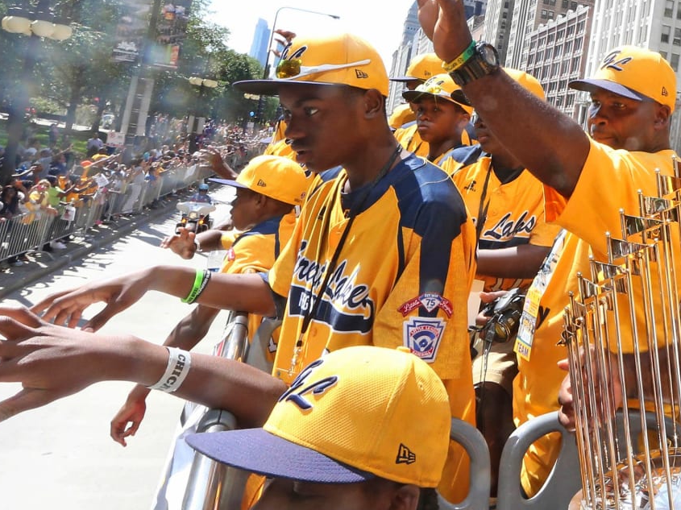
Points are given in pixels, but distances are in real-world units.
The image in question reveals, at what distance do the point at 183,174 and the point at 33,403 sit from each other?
30179mm

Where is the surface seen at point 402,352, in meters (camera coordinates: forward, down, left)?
(1.91, 0.24, -0.15)

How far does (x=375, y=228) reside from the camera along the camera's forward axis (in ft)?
8.97

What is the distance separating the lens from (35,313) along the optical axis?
2274 millimetres

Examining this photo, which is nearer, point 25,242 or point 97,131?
point 25,242

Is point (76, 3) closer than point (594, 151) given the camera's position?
No

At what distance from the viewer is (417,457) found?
1.76 meters

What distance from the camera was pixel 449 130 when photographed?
233 inches

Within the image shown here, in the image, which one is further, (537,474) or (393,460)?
(537,474)

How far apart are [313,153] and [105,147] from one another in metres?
31.9

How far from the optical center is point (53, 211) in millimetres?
16644

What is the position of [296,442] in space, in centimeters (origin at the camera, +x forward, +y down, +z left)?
(175, 41, 10)

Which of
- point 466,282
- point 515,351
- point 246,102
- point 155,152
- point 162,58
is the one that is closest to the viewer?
point 466,282

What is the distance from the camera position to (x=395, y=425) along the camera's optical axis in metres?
1.74

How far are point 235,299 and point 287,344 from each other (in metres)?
0.72

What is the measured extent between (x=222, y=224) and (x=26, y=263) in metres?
7.94

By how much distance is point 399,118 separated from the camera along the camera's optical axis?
955 centimetres

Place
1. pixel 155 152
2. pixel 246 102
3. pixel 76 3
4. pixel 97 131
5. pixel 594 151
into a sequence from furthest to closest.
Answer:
pixel 246 102, pixel 97 131, pixel 76 3, pixel 155 152, pixel 594 151

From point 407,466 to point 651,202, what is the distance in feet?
2.75

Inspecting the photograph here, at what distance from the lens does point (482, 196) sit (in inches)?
176

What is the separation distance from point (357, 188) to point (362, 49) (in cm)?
57

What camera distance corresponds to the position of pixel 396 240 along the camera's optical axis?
2688 mm

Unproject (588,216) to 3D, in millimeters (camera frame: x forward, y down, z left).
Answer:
(2068, -103, -664)
